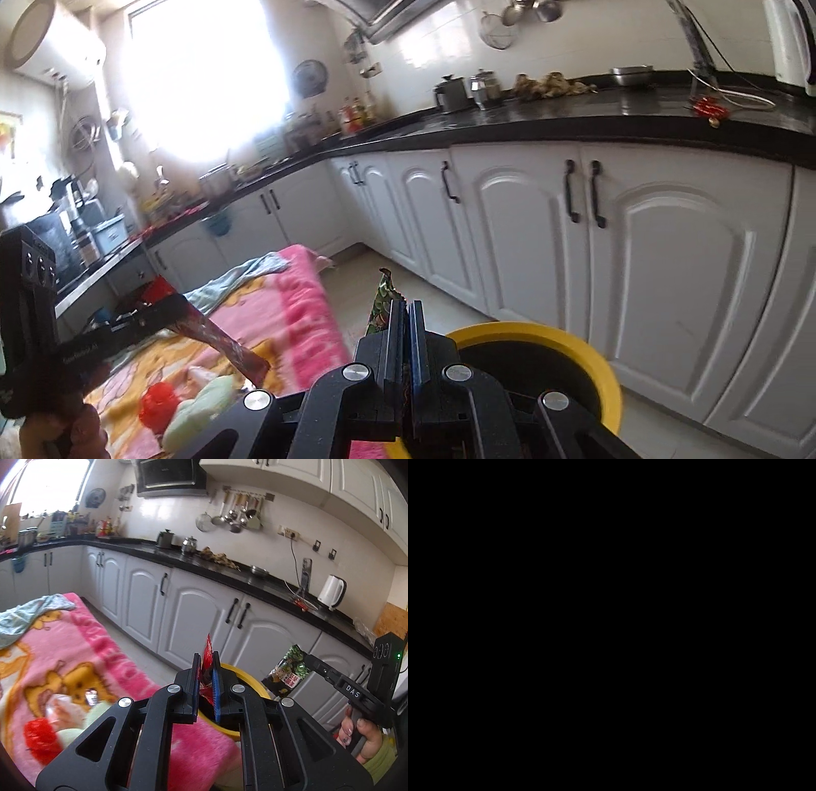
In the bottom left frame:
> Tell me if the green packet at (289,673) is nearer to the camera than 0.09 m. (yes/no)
no
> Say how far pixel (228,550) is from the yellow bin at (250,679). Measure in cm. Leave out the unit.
101.6
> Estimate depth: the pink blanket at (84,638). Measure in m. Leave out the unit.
0.340
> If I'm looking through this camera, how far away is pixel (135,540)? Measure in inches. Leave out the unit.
48.4
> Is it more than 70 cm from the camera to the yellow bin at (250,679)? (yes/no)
no
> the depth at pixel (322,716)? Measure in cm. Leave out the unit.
64.6
